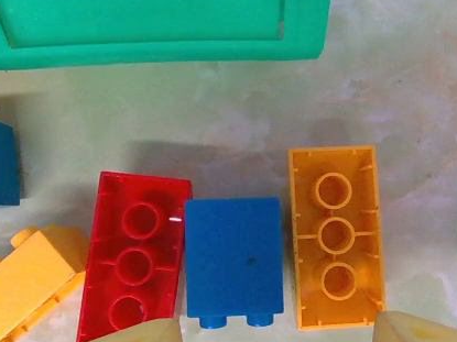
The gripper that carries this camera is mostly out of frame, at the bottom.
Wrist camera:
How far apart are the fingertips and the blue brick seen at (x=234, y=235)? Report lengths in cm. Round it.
5 centimeters

